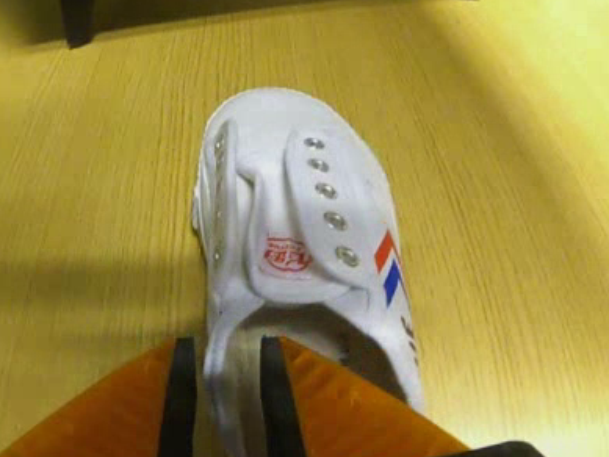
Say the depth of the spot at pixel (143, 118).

About 305mm.

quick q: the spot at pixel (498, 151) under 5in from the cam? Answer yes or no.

No.

